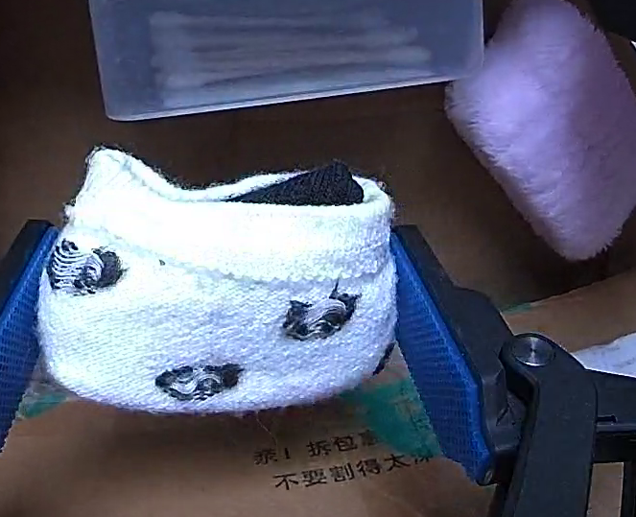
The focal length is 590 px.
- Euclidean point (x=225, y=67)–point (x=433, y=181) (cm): 7.9
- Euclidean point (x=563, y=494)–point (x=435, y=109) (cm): 13.3
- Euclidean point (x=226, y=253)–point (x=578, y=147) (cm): 11.3
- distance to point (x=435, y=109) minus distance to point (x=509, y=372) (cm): 9.1
